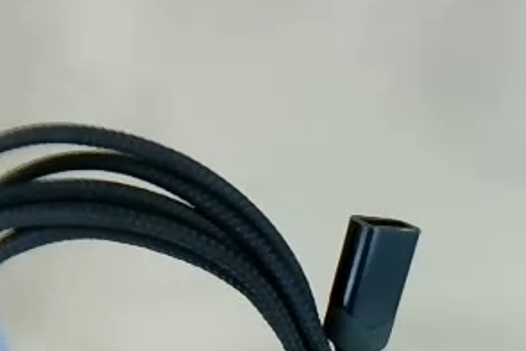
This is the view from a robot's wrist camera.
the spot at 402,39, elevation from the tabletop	0 cm
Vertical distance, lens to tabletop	38 cm
